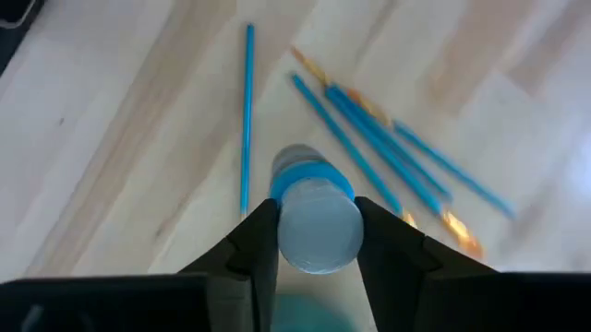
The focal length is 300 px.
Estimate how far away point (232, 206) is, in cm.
21.5
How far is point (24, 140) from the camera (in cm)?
19.3
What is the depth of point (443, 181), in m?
0.231
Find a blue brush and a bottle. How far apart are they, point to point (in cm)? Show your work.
Blue brush: pixel (337, 132), depth: about 21.5 cm
Bottle: pixel (320, 220), depth: about 8.9 cm
Gap across the image: about 4.5 cm
Depth gap = 21.5 - 8.9 = 12.6 cm
Total distance = sqrt(gap across the image^2 + depth gap^2) = sqrt(4.5^2 + 12.6^2) = 13.4 cm
